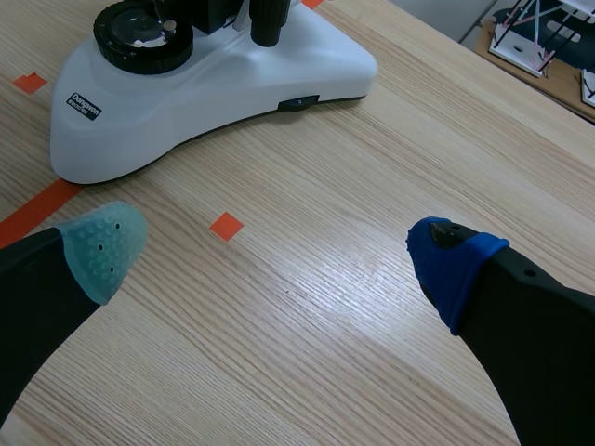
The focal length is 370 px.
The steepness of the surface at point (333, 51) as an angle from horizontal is 16 deg.
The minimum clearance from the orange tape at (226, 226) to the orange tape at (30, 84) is 19.4 cm.
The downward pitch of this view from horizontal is 62 deg.
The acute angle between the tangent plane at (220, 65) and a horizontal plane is 44 deg.
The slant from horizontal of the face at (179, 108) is 83 deg.
